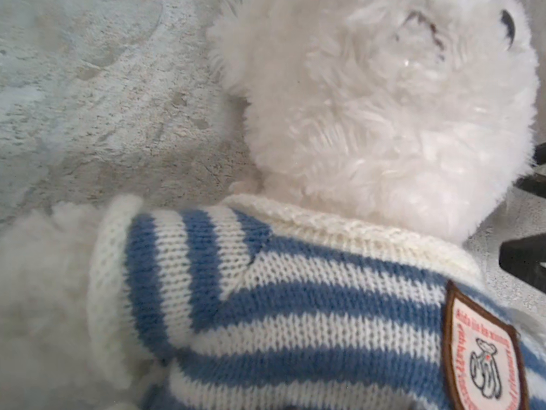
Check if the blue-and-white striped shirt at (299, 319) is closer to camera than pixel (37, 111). yes
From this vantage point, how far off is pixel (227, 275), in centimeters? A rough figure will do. 11 centimeters
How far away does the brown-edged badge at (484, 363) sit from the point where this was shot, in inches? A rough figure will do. 4 inches
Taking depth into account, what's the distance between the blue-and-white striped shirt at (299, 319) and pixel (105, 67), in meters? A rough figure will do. 0.13 meters
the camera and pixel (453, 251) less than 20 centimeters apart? yes
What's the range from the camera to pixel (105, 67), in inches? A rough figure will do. 7 inches
